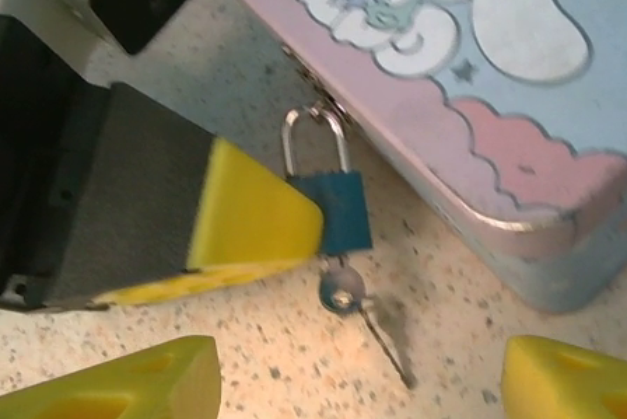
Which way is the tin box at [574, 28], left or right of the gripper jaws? right
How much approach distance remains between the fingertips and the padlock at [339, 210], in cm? 6.9 centimetres or so.
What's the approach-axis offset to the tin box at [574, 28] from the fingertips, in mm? Something like 48 millimetres.
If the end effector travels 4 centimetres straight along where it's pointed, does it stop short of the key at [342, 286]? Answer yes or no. yes
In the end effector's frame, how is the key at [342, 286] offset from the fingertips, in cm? Shift 0.5 centimetres to the left, 3.3 centimetres down and 6.1 centimetres forward.
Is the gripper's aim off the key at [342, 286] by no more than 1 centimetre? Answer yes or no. no
